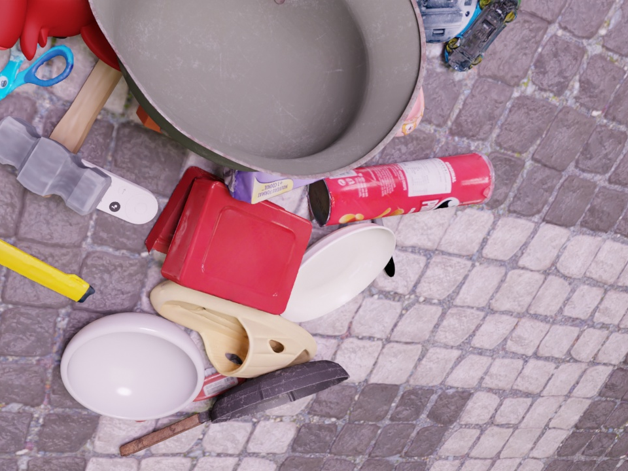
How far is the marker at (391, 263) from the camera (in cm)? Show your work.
Edges: (376, 218), (392, 277)
Actual span across the line of sight ≈ 8.5 cm
Apparent span = √((392 − 376)² + (277 − 218)²) = 61 px
Focal length ≈ 600 px
Depth = focal length × actual span / apparent span = 600 × 8.5 / 61 = 83.6 cm
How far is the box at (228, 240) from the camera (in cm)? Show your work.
Edges: (161, 213), (296, 277)
Actual span across the line of sight ≈ 17.6 cm
Apparent span = √((296 − 161)² + (277 − 213)²) = 149 px
Depth = focal length × actual span / apparent span = 600 × 17.6 / 149 = 70.9 cm
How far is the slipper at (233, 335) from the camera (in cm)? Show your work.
Edges: (150, 299), (316, 353)
Actual span across the line of sight ≈ 22.7 cm
Apparent span = √((316 − 150)² + (353 − 299)²) = 175 px
Depth = focal length × actual span / apparent span = 600 × 22.7 / 175 = 77.8 cm
